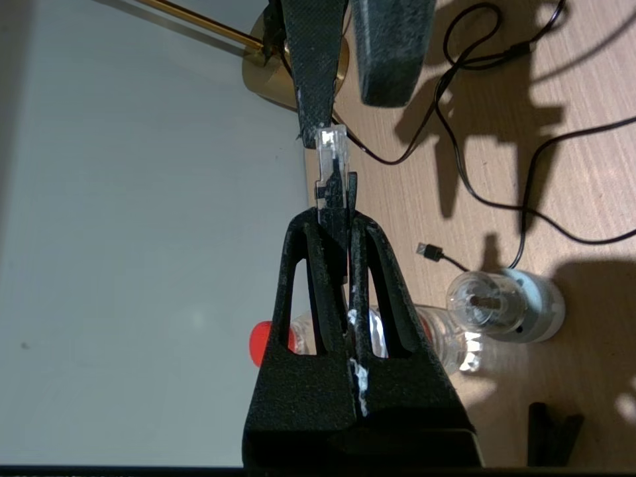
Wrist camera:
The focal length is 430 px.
### Estimate the real-world distance between the spot at (x=95, y=95) and the spot at (x=246, y=308). Give it in centimetres.
32.3 cm

### Estimate the real-world distance between the spot at (x=15, y=364) and the spot at (x=228, y=213). Give it in centimetres.
29.5 cm

### Estimate the real-world distance between the spot at (x=629, y=355) and the spot at (x=526, y=130). Give it in centimetres.
20.6 cm

### Estimate depth: the spot at (x=15, y=364). Give it in centimetres.
Roughly 38.7 cm from the viewpoint.

